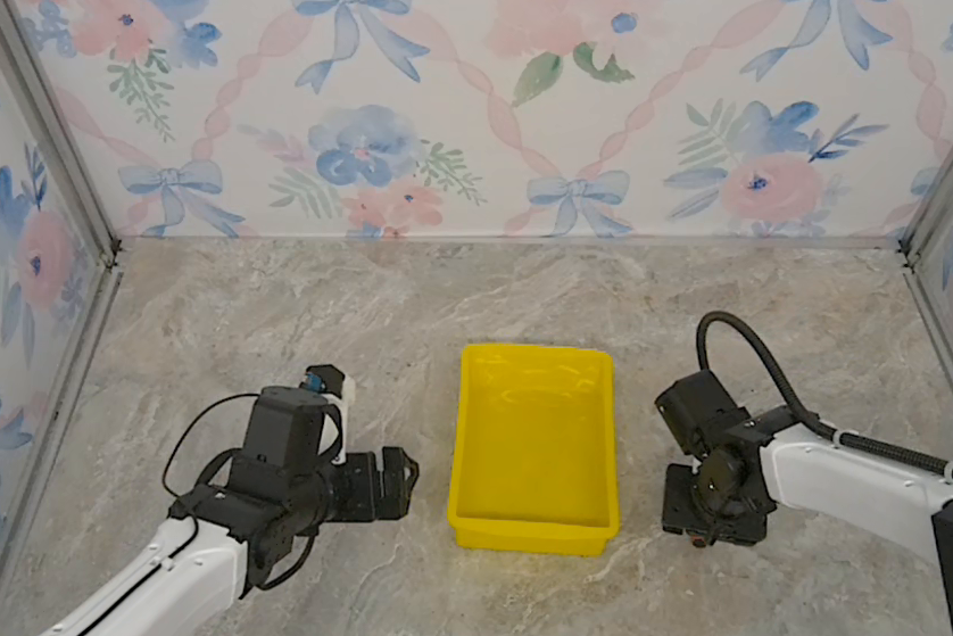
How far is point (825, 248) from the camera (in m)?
1.226
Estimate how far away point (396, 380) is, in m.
1.080
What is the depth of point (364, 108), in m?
1.095
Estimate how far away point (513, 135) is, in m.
1.127
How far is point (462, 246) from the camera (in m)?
1.225
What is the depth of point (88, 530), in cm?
94.8
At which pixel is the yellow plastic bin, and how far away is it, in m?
(533, 475), 0.994 m
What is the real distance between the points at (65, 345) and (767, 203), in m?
1.004
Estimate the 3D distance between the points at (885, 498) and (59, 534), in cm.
83.2
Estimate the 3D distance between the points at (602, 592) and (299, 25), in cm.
73.1
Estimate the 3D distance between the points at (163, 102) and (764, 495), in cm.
85.5
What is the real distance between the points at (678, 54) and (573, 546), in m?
0.600
